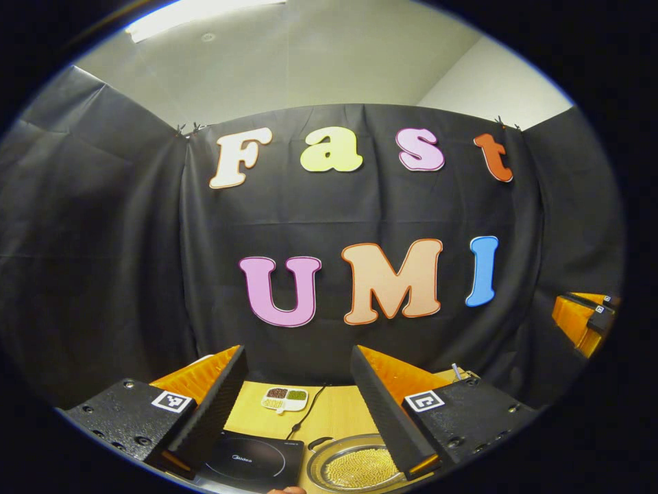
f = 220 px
[INFO] the spot at pixel x=326, y=389 or the spot at pixel x=205, y=126 in front: the spot at pixel x=326, y=389
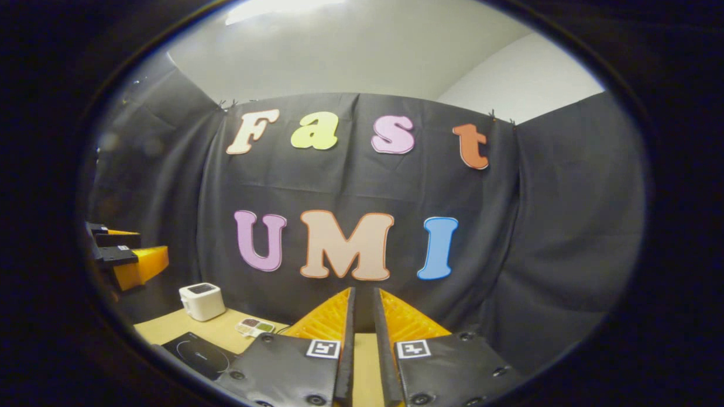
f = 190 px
[INFO] the spot at pixel x=363, y=153 or the spot at pixel x=394, y=76 in front: the spot at pixel x=363, y=153
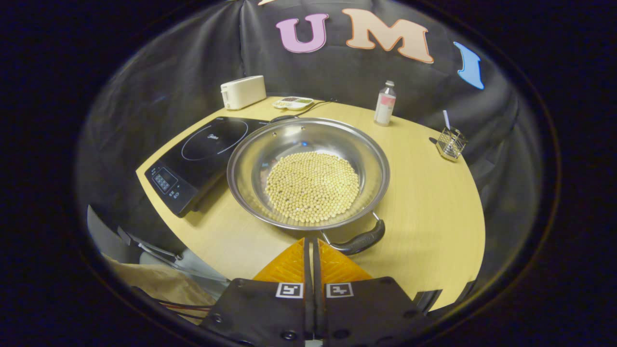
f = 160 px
[INFO] the spot at pixel x=349, y=186 or the white toaster seen at x=243, y=91 in front: the spot at pixel x=349, y=186
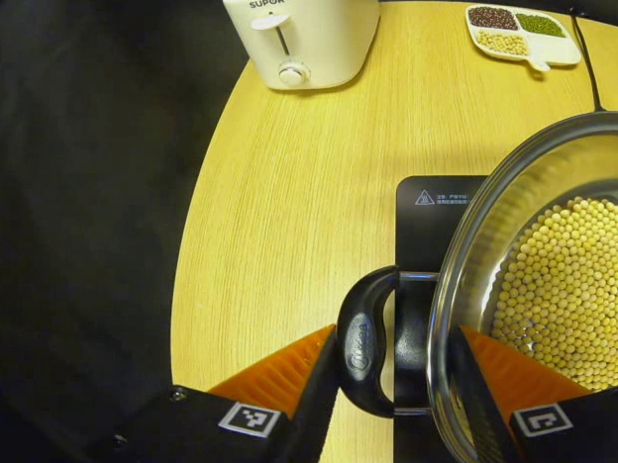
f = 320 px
[INFO] the spot at pixel x=183, y=105 or the white toaster seen at x=304, y=14 in front: the white toaster seen at x=304, y=14
